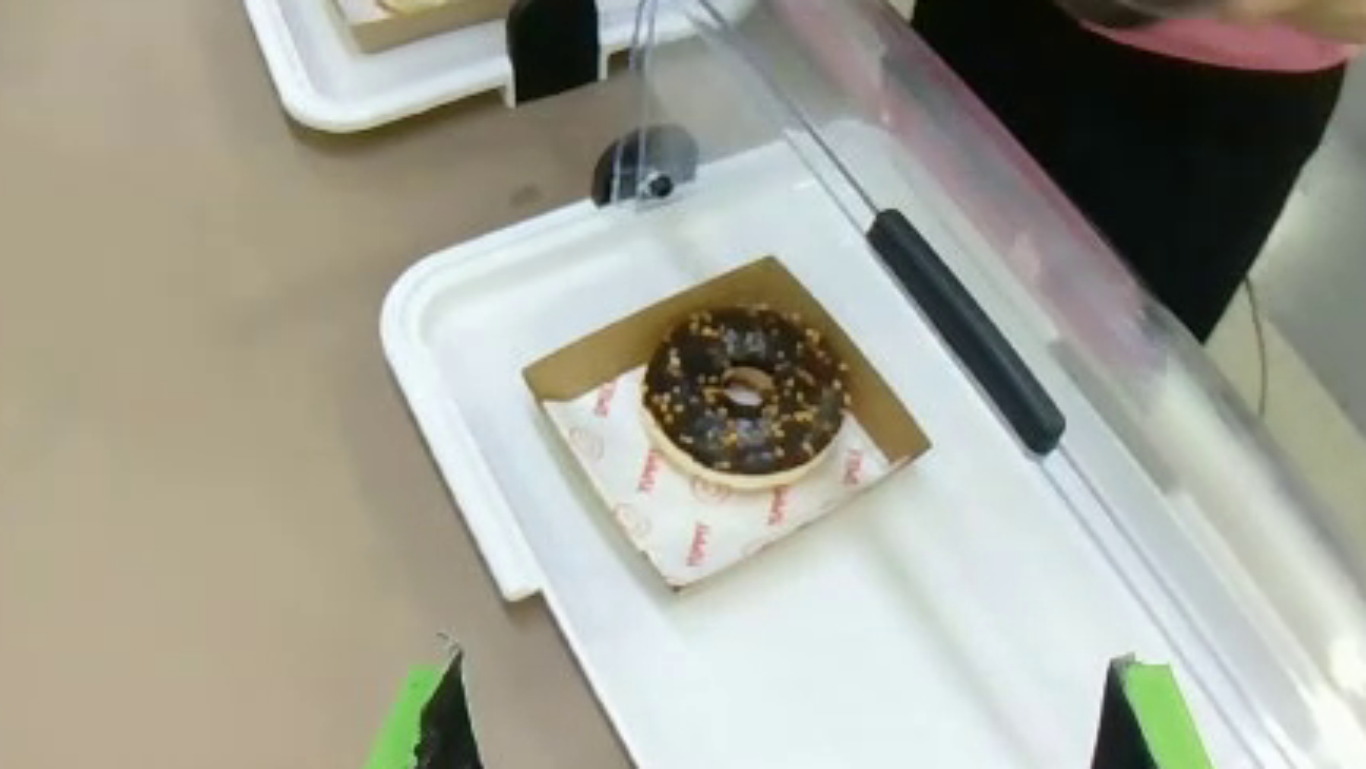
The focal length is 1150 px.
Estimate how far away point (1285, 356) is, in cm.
182.8
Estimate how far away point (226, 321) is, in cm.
53.8
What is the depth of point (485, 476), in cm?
48.6
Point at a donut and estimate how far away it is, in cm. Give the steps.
Pixel: (744, 387)
Endpoints: (643, 397), (845, 397)
Apparent span = 845 − 643 = 202 px
Real span ≈ 9.2 cm
Distance = focal length × real span ÷ apparent span = 1150 × 9.2 ÷ 202 = 52.4 cm
